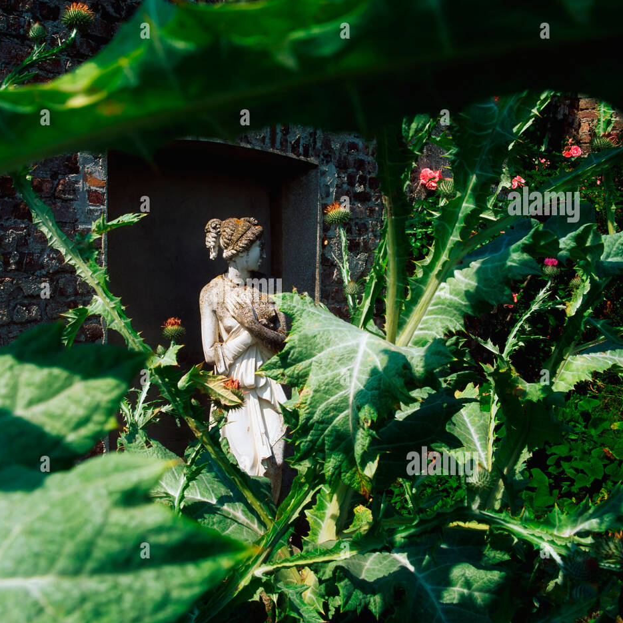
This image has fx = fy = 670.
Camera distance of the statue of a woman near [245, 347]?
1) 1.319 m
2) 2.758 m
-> 2
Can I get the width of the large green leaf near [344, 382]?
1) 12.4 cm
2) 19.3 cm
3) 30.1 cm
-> 3
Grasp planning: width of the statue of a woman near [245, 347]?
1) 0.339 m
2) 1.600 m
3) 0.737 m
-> 1
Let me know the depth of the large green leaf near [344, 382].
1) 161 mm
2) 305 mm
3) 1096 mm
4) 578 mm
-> 3
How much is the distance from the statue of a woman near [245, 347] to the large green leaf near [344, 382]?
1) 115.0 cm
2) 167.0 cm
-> 2
